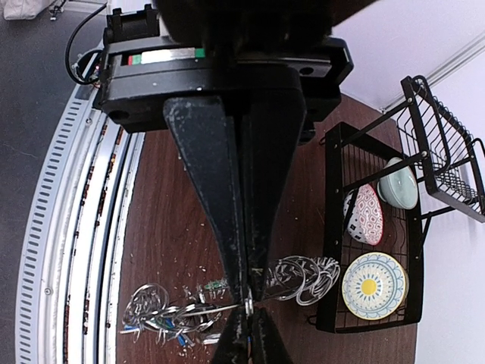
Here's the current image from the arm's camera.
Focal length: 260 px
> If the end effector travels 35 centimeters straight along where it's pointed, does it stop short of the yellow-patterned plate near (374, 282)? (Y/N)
N
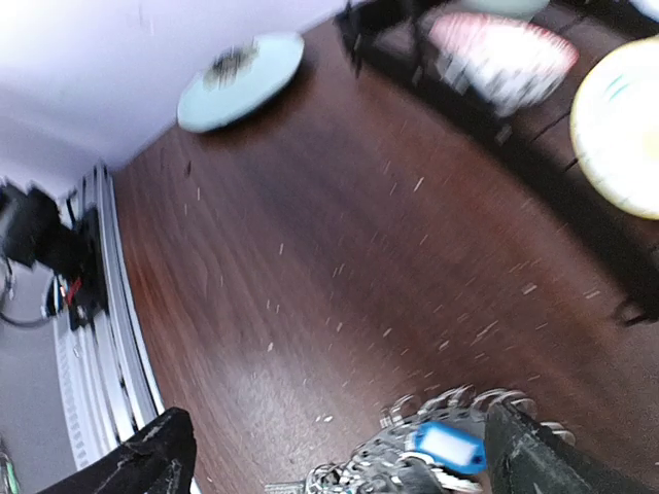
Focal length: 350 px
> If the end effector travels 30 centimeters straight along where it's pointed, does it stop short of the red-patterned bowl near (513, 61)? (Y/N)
N
